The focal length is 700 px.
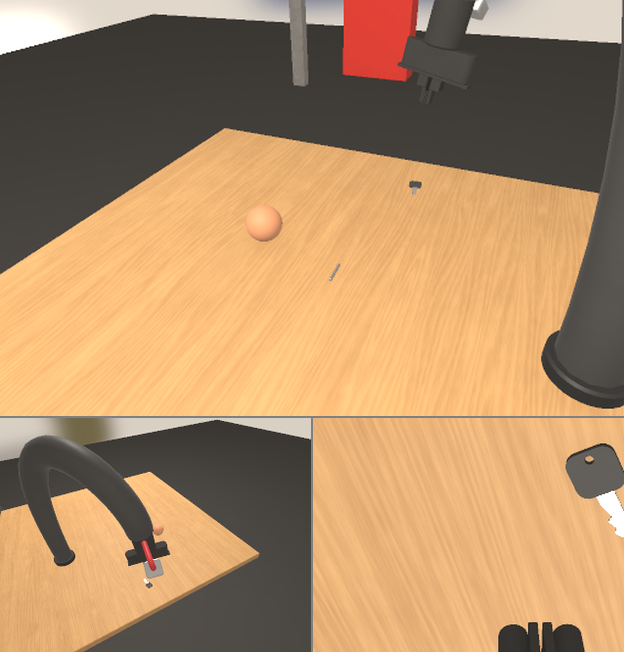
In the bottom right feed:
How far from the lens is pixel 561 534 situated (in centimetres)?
32.1

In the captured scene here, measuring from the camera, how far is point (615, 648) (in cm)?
35.4

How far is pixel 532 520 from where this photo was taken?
32.0cm

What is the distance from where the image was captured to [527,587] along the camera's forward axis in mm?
341

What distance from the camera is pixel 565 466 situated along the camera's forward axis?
0.992 ft

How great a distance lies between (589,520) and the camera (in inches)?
12.41

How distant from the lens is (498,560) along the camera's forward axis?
1.100 feet

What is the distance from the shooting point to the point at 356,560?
34.9 centimetres

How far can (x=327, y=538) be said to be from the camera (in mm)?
344
